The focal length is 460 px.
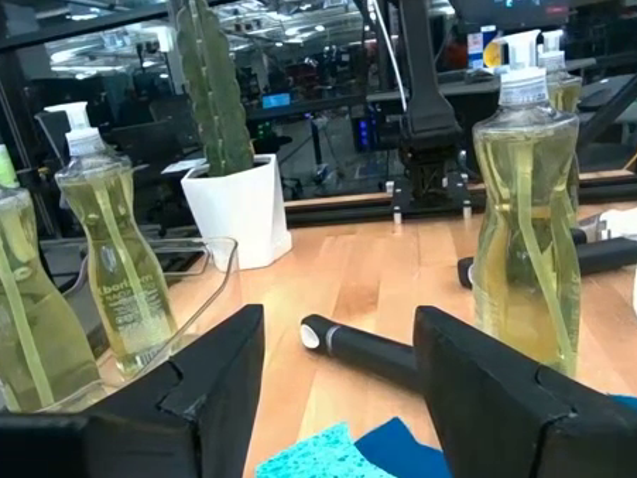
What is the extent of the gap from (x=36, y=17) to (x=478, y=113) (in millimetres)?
3910

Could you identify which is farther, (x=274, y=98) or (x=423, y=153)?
(x=274, y=98)

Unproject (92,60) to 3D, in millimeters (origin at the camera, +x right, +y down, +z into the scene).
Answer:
(-1840, -1453, 3640)

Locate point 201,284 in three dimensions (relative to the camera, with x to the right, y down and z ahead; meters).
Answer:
(-0.161, 0.063, 0.618)

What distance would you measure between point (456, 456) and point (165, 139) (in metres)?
3.05

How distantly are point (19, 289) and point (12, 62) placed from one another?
4.23 metres

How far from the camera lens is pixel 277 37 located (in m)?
3.23

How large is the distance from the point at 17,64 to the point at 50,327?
4.27m

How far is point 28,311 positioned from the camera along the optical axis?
0.30m

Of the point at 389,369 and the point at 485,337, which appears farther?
the point at 389,369

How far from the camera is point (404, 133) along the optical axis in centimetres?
70.3

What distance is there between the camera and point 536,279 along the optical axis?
27.4 cm

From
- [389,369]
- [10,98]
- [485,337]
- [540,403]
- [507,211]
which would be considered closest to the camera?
[540,403]

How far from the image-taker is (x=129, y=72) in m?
3.69

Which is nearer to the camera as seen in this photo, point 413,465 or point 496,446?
point 496,446

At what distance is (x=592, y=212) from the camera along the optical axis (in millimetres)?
678

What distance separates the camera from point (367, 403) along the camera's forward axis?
36.1 cm

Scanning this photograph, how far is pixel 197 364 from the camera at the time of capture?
7.3 cm

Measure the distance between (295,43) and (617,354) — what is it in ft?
10.69

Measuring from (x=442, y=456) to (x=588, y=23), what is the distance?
3333 mm

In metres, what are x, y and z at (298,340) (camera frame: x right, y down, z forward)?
(-0.021, 0.103, 0.463)

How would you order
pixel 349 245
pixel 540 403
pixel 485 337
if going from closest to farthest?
pixel 540 403
pixel 485 337
pixel 349 245

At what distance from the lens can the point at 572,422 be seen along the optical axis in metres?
0.06
